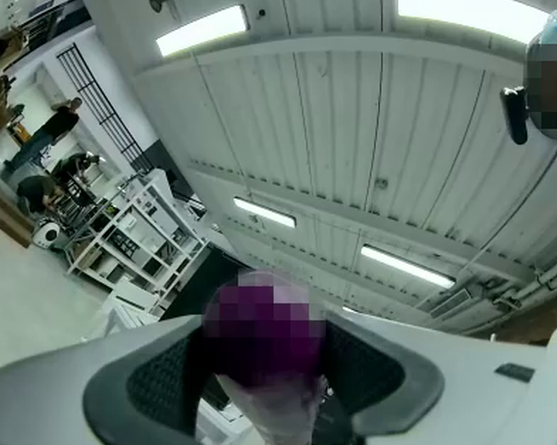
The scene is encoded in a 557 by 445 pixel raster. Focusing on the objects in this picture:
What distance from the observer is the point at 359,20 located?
1104 mm

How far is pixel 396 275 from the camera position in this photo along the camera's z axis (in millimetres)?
3412

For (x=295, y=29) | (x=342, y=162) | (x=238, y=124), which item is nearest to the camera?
(x=295, y=29)

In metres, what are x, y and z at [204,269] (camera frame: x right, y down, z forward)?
(-0.312, 0.206, 0.876)

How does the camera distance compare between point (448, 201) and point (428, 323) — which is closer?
point (448, 201)

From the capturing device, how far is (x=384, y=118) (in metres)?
1.631

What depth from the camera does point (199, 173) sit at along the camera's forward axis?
3.880 meters

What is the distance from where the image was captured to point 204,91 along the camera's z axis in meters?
2.387

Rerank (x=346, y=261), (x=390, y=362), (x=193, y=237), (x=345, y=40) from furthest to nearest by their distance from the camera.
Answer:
(x=193, y=237) → (x=346, y=261) → (x=345, y=40) → (x=390, y=362)

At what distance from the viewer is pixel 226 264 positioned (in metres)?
0.865

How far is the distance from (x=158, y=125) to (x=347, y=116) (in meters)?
3.226

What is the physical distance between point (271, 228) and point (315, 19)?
3734mm

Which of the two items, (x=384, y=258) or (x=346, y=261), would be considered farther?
(x=346, y=261)

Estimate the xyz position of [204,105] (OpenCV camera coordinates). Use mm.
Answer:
(-1000, -1611, 2605)

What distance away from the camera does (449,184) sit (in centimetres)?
173.4

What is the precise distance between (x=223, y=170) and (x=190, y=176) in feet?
3.753

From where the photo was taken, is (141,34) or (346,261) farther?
(346,261)

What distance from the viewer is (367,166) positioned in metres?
2.121

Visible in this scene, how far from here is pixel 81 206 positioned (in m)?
3.847

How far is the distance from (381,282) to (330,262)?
1.066m

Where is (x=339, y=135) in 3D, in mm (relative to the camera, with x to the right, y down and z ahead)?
(614, -861, 2008)

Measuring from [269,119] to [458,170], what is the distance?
1.979 metres

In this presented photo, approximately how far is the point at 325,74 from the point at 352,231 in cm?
218.8
